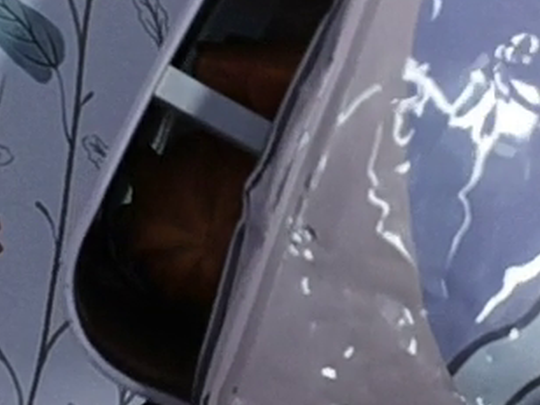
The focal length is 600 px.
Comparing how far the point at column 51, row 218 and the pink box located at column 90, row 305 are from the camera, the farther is the point at column 51, row 218.
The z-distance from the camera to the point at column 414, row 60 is 8 centimetres.
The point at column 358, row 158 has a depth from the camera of 8 centimetres.
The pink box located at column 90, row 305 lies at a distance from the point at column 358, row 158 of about 5 centimetres.
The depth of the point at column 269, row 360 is 8 centimetres.
